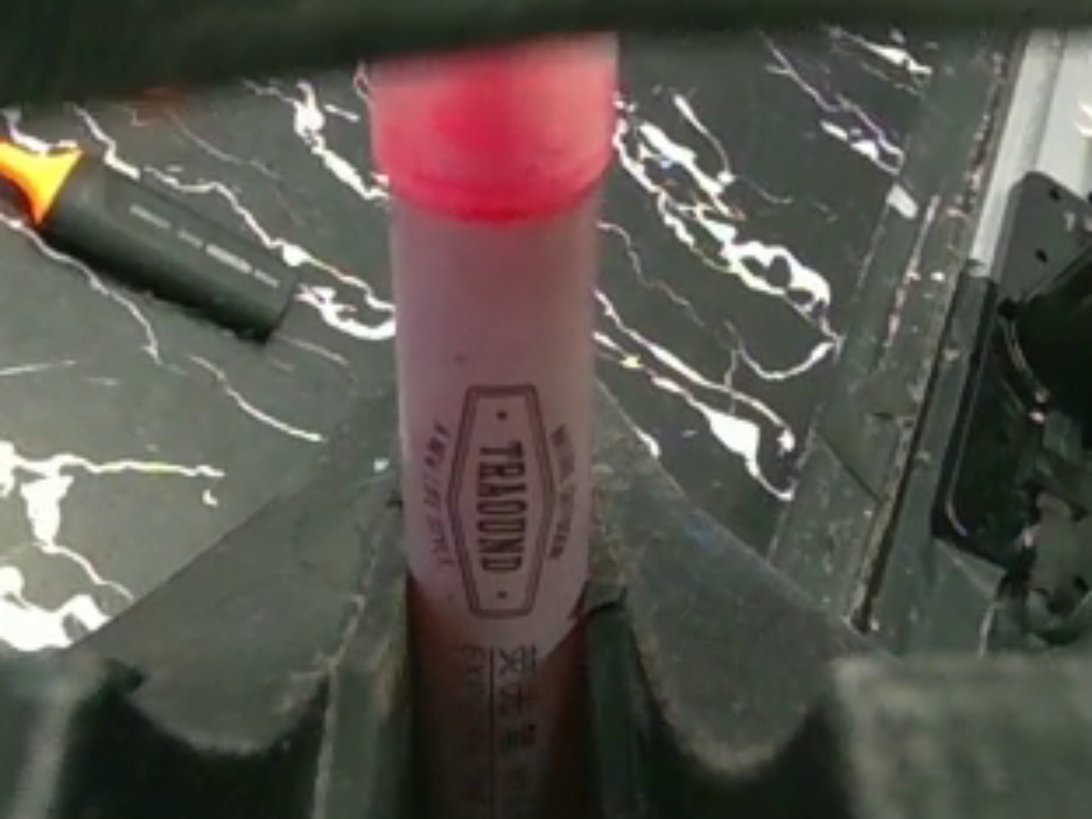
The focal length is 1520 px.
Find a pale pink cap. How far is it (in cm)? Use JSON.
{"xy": [491, 120], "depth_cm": 7.5}
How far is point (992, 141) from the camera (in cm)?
65.9
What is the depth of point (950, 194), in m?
0.62
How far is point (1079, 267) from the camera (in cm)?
54.5
